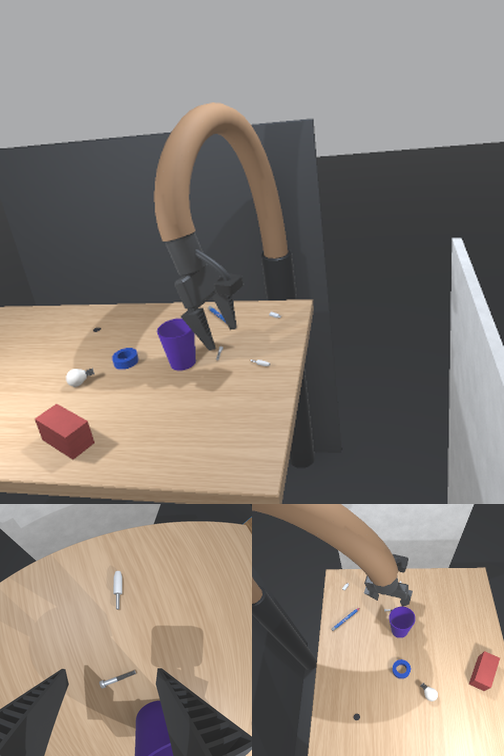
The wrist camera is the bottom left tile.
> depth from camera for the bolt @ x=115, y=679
15.9 centimeters.
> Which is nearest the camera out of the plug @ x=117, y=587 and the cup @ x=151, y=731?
The cup.
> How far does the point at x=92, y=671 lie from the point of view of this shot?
16.4 centimeters.
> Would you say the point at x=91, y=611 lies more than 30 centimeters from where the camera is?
Nope.
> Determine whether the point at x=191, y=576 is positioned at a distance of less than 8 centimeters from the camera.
Nope.
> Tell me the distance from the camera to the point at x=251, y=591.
18.3 centimeters.
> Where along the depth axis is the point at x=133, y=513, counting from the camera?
49.5 centimeters.
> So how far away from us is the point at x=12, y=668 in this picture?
15.6 centimeters.
